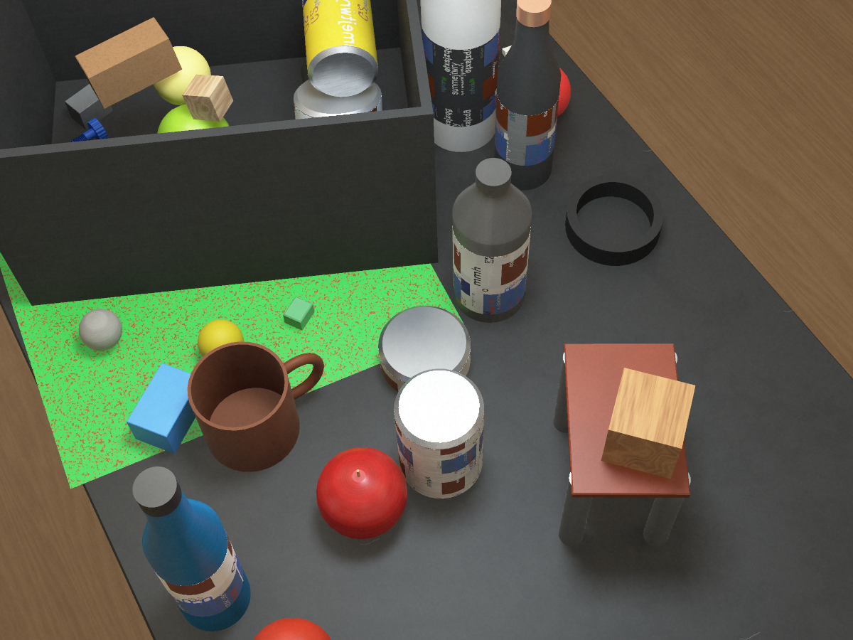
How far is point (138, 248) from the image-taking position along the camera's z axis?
1.098m

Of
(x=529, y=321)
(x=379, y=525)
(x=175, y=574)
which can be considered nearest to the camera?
(x=175, y=574)

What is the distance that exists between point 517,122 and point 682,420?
0.376m

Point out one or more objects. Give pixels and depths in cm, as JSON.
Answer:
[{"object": "block", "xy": [648, 423], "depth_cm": 88.1}]

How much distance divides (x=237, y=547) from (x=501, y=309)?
0.325m

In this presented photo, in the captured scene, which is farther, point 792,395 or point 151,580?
point 792,395

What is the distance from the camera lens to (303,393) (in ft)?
3.529

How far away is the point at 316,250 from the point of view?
1.132 m

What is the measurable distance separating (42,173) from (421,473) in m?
0.406

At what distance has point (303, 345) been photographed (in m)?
1.126

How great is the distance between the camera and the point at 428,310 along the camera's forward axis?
1102 millimetres

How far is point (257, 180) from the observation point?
1032 millimetres

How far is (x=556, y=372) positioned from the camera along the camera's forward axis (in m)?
1.104

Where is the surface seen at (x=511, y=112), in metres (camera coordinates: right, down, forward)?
(0.080, -0.196, 1.122)

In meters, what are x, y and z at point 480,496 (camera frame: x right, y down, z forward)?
(0.048, 0.155, 1.042)

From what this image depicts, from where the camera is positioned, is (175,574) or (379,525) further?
(379,525)

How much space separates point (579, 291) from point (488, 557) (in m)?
0.285

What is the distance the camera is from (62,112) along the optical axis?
1.283 metres
